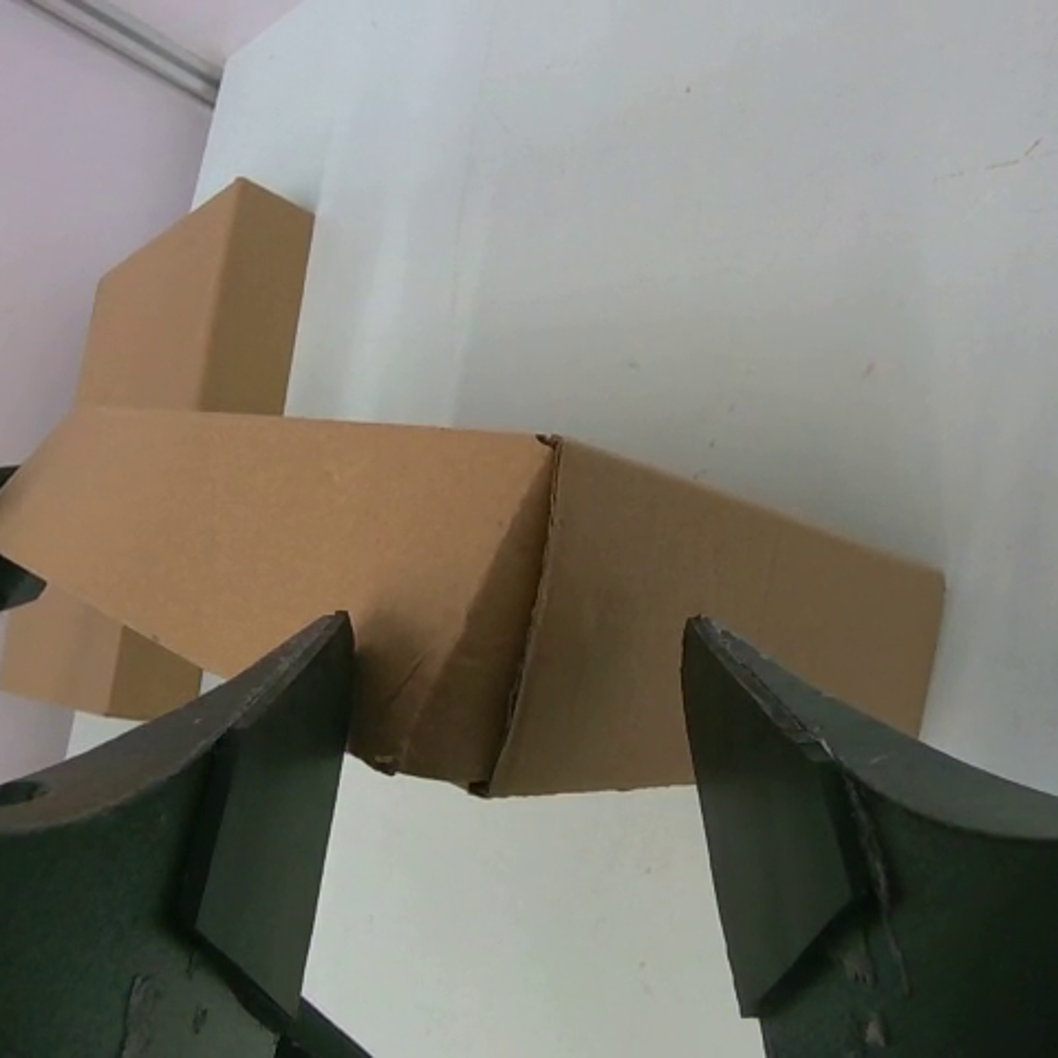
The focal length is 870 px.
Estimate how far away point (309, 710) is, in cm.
11.6
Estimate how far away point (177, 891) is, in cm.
7.3
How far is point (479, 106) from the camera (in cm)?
50.4
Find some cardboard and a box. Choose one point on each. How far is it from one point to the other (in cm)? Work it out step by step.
Cardboard: pixel (519, 574), depth ≈ 14.8 cm
Box: pixel (195, 318), depth ≈ 59.2 cm
Difference across the image ≈ 27.6 cm
Depth difference = 59.2 − 14.8 = 44.4 cm
Straight-line distance = √(difference across the image² + depth difference²) = √(27.6² + 44.4²) = 52.3 cm
